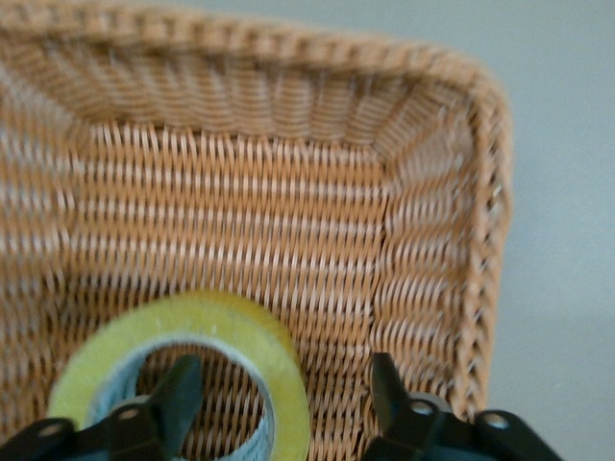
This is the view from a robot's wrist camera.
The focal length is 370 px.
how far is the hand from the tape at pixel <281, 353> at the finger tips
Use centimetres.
0.9 centimetres

